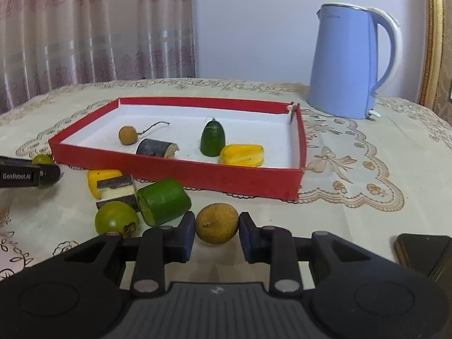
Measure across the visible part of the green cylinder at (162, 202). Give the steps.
True span ≈ 4.3 cm
Edges: (138, 208), (188, 196)
Span in the image = √((188 − 138)² + (208 − 196)²) = 51 px
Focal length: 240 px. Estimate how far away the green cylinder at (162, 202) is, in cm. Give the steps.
Depth = focal length × true span ÷ span in the image = 240 × 4.3 ÷ 51 = 20.2 cm
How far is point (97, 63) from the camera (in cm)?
102.1
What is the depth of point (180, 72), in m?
1.417
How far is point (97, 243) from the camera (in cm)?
7.8
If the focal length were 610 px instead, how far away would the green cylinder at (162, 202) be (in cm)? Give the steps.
Depth = focal length × true span ÷ span in the image = 610 × 4.3 ÷ 51 = 51.4 cm
